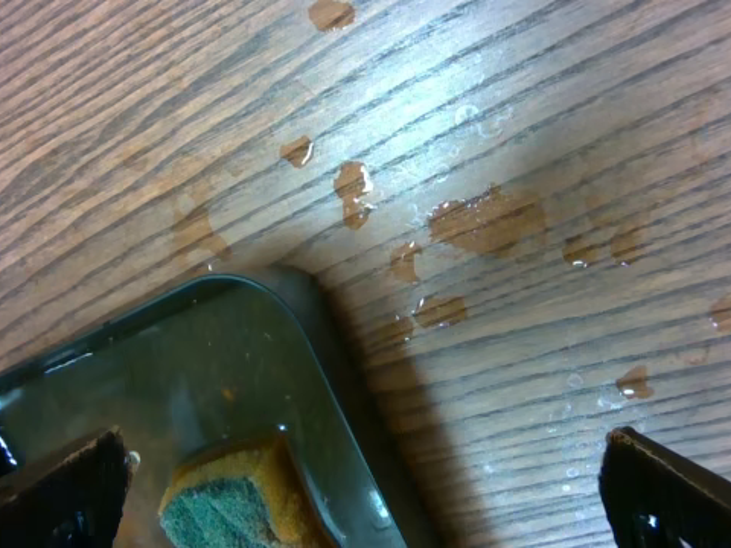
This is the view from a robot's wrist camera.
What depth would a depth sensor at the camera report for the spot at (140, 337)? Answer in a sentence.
I'd say 0.196m.
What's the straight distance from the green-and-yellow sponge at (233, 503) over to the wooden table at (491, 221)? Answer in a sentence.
They're about 0.134m apart.
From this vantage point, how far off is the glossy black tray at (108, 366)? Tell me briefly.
About 0.203m from the camera.
